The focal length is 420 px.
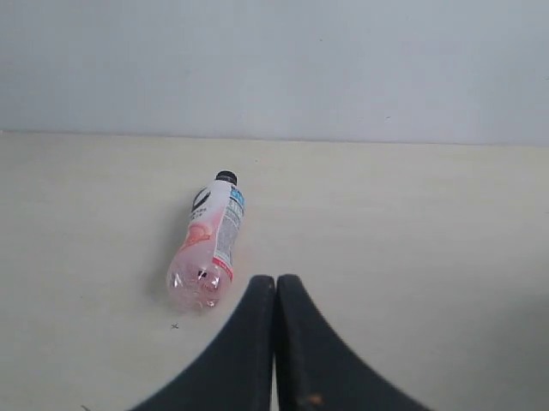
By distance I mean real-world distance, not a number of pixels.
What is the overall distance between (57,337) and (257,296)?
1.481ft

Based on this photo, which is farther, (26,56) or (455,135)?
(26,56)

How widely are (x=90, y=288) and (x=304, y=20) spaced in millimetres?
450

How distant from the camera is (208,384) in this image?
0.221 feet

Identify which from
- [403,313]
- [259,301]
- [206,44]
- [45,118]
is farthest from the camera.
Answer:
[45,118]

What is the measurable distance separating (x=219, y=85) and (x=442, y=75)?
13.51 inches

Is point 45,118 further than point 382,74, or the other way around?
point 45,118

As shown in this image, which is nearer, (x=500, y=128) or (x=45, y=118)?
(x=500, y=128)

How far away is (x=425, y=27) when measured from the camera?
549mm

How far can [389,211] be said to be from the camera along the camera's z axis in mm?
539

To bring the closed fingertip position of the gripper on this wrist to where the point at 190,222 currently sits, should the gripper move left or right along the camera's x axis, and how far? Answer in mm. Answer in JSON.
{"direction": "left", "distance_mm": 96}

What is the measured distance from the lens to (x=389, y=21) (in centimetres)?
55.8

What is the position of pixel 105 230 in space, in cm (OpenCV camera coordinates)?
(-23.9, 5.9, 60.5)

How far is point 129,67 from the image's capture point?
2.408 feet

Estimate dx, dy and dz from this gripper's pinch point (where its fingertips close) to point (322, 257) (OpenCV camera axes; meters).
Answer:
(0.059, 0.048, 0.375)

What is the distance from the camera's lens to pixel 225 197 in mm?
516

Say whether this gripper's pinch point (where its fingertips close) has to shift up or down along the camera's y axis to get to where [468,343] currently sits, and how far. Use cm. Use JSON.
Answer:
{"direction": "down", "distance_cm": 10.7}

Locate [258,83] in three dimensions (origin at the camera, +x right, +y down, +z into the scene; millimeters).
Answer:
(-23, -170, 678)

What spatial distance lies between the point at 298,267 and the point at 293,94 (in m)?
0.304

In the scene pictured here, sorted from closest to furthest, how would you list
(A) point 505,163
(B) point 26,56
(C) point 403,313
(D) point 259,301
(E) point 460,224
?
1. (D) point 259,301
2. (C) point 403,313
3. (E) point 460,224
4. (A) point 505,163
5. (B) point 26,56

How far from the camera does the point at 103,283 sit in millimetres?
520

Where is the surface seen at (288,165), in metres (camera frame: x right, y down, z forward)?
(0.025, -0.038, 0.664)

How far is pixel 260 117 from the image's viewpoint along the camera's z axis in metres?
0.721

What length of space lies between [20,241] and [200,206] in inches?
11.89

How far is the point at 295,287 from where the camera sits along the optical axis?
0.108 meters

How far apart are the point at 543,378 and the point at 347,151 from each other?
402mm

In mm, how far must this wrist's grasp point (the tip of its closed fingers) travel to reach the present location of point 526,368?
340
